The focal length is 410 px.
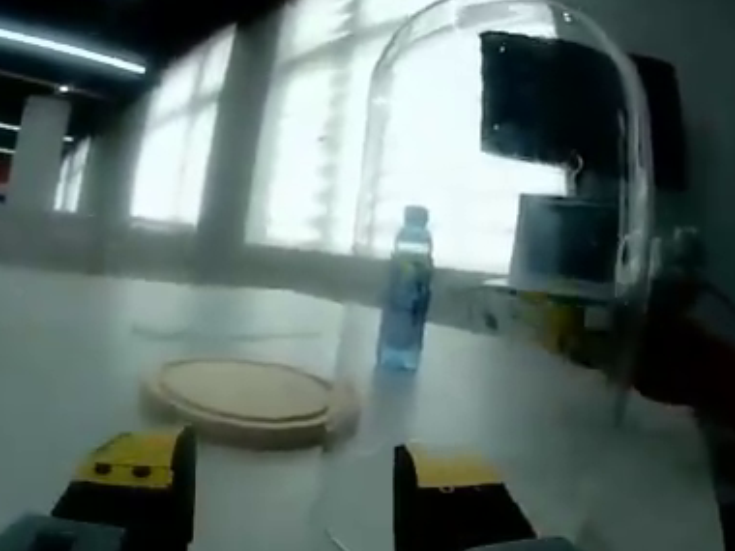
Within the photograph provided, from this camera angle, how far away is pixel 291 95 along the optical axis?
2221 mm

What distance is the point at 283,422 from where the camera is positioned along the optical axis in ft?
0.860

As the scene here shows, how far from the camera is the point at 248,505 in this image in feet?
0.586

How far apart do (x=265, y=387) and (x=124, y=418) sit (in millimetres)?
124

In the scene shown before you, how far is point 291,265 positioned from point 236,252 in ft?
1.734

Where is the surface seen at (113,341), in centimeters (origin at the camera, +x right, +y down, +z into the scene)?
(-30.3, 8.3, 42.1)

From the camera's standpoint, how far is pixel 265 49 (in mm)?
2440

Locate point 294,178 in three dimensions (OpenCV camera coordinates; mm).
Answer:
(-383, -520, 2135)

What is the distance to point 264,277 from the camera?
7.374 feet

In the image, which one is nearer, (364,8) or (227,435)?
(227,435)

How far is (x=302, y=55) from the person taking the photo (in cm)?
218.3

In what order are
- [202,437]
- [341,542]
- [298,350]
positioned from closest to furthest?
[341,542]
[202,437]
[298,350]

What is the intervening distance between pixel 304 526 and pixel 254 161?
2465 mm

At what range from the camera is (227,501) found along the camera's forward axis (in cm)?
17.7

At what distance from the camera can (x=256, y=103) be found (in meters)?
2.452

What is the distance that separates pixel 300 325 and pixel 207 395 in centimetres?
51.2

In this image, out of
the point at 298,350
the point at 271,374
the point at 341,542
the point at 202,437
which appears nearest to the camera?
the point at 341,542

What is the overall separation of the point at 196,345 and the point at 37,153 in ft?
15.912

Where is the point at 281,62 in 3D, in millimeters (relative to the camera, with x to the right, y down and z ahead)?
(-512, -1351, 2311)

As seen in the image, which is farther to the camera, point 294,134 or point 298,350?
point 294,134

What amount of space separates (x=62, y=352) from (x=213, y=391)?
193mm

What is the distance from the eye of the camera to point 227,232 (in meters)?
2.524

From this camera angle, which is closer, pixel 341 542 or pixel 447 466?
pixel 447 466
